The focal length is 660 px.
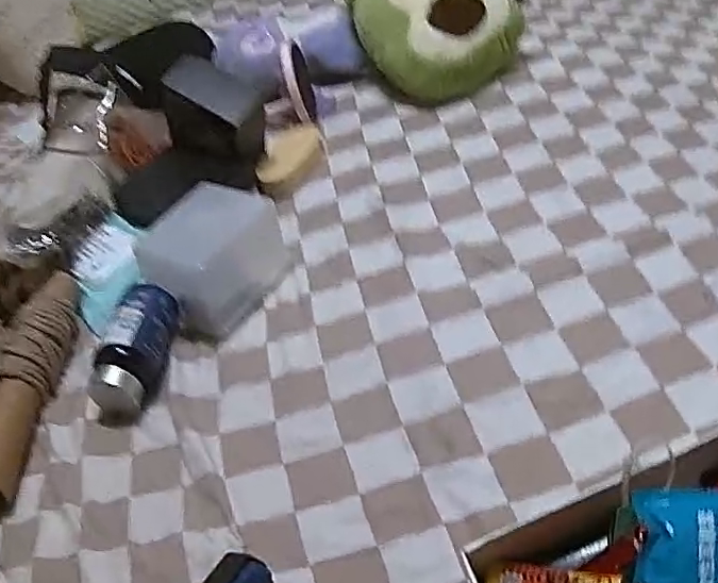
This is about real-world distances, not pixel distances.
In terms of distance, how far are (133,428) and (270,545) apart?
0.493 feet

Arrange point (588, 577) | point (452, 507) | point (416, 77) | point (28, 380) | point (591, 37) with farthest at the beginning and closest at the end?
point (591, 37)
point (416, 77)
point (28, 380)
point (452, 507)
point (588, 577)

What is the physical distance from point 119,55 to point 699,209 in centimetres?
59.2

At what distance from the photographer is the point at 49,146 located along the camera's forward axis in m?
0.66

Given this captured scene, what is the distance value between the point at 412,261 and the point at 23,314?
1.062 feet

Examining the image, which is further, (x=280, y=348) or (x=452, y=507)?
(x=280, y=348)

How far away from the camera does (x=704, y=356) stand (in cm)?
37.9

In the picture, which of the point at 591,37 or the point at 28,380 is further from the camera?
the point at 591,37

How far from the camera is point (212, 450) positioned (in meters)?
0.42

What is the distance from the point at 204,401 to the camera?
45.5 cm

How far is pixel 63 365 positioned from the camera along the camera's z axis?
496mm

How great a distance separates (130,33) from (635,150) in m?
0.92

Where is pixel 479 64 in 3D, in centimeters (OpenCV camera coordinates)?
(11.7, -24.5, 66.4)

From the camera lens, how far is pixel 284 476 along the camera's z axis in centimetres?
39.3

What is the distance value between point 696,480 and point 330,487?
0.689ft

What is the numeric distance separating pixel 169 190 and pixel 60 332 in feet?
0.56

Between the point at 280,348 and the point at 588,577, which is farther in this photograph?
the point at 280,348

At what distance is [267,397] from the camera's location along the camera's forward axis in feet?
1.47

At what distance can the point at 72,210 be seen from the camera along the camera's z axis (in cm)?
58.3

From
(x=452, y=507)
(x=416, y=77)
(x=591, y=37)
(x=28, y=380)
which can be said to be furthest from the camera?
(x=591, y=37)

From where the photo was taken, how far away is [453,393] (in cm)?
41.0

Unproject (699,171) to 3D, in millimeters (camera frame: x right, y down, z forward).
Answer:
(298, -116, 525)

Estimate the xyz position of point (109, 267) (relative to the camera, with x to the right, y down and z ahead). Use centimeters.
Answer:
(-22.3, -2.6, 54.9)
